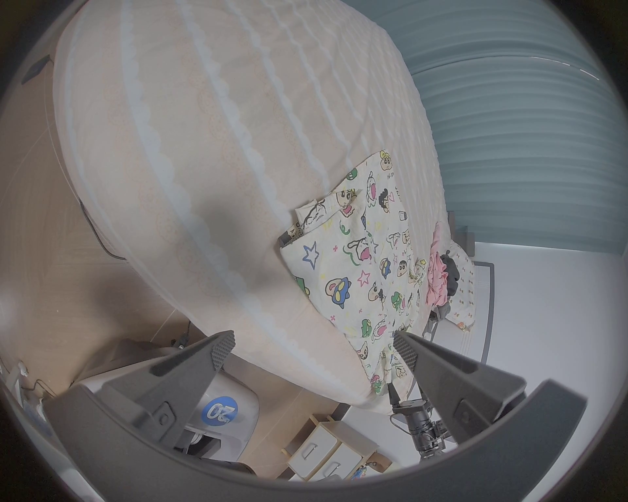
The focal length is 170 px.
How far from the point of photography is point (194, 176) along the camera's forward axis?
113 millimetres

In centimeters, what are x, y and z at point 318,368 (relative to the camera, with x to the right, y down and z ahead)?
(0.9, 18.7, 23.6)

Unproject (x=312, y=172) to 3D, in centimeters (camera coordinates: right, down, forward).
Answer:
(-0.1, -9.6, 19.5)

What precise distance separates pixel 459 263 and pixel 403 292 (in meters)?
1.135

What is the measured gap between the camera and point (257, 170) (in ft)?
0.491

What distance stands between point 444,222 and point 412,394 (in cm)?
116.9

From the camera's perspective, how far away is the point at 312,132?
0.193m

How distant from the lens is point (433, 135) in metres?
1.003

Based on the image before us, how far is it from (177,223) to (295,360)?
0.215 m

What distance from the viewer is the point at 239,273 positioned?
0.147 meters

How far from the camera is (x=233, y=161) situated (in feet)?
0.437

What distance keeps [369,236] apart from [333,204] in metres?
0.112

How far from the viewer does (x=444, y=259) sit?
0.782m

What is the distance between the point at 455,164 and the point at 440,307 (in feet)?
3.843

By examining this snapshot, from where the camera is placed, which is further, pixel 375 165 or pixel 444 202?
pixel 444 202

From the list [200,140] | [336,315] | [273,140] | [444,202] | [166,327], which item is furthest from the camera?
[444,202]

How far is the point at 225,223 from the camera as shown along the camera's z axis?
0.443 feet

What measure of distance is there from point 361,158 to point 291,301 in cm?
25.4

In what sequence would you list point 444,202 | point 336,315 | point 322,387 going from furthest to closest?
point 444,202, point 322,387, point 336,315

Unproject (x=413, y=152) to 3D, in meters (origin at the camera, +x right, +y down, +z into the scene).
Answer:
(0.362, -0.356, 0.500)

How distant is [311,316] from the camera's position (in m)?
0.210

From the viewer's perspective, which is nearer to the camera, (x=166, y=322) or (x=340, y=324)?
(x=340, y=324)

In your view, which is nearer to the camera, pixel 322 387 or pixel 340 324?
pixel 340 324
